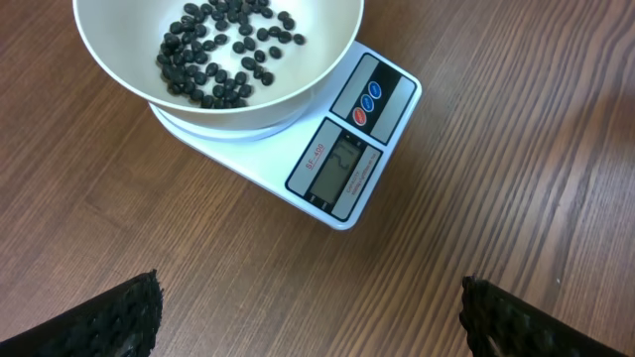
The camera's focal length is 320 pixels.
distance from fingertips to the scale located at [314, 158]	16.6 cm
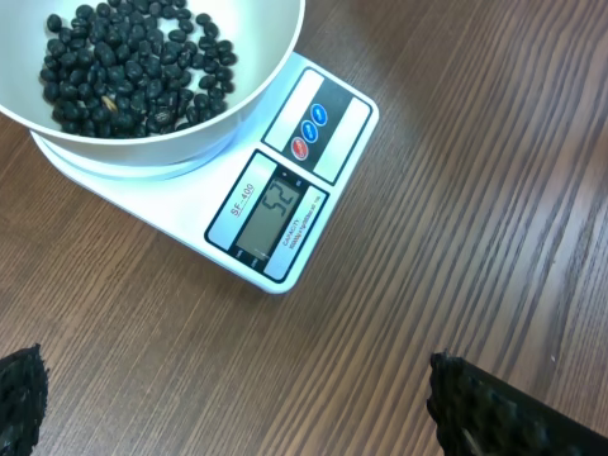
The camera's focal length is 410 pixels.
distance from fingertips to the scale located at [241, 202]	16.6 cm
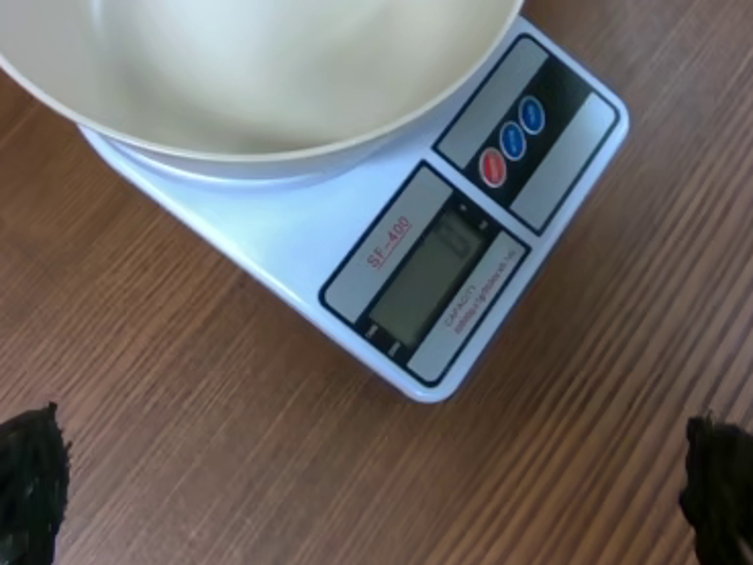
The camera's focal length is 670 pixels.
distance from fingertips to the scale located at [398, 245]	15.6 cm
